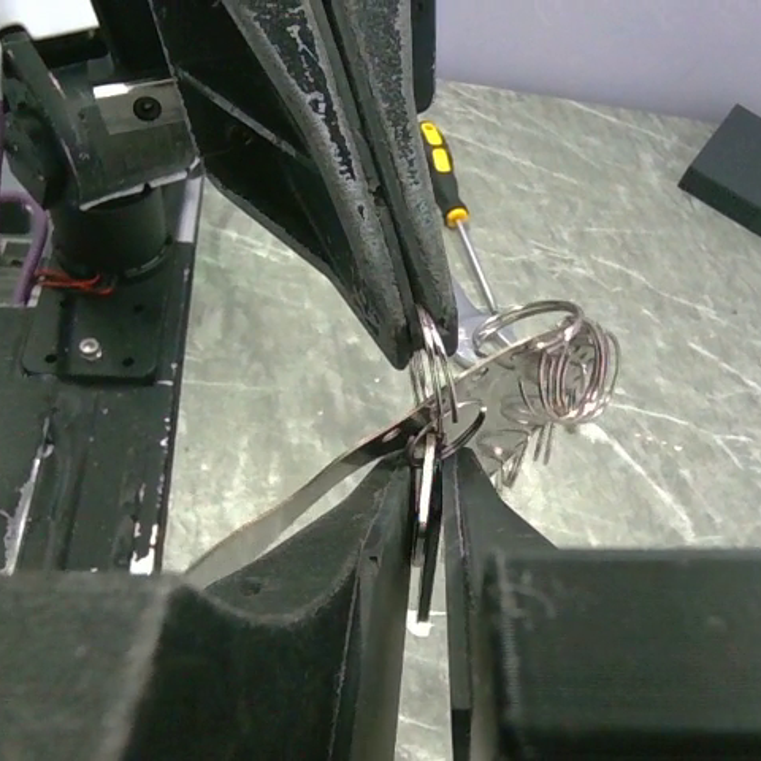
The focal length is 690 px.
The sideways correction needed to align the end effector with the keys @ (471, 417) is 0.008 m to the right.
